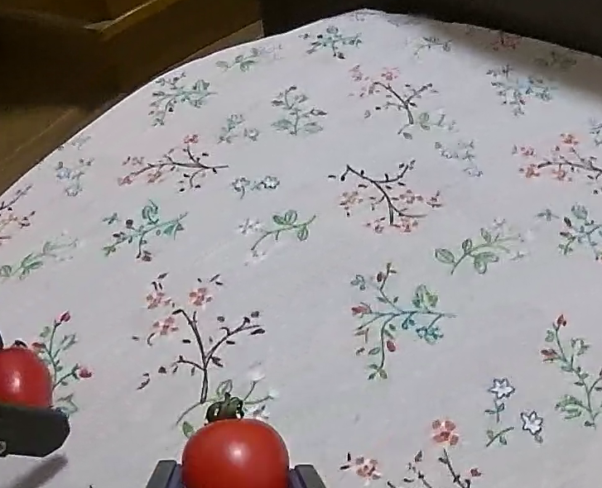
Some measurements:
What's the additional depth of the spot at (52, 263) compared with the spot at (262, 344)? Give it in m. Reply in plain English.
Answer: It's 0.047 m farther away.
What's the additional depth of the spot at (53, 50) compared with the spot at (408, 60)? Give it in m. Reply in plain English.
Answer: It's 0.543 m farther away.
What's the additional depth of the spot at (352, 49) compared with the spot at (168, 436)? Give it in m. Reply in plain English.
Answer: It's 0.197 m farther away.
